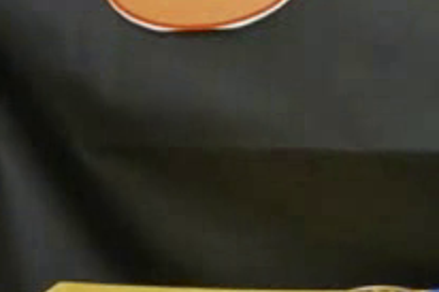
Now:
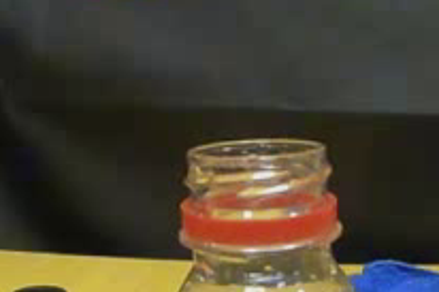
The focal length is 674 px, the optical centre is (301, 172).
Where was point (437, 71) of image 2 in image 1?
out of view
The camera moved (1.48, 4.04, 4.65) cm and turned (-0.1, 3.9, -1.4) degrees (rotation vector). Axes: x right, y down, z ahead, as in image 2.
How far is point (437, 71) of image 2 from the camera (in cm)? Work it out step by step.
In image 1: out of view, so can't triangulate
Depth: about 63.9 cm
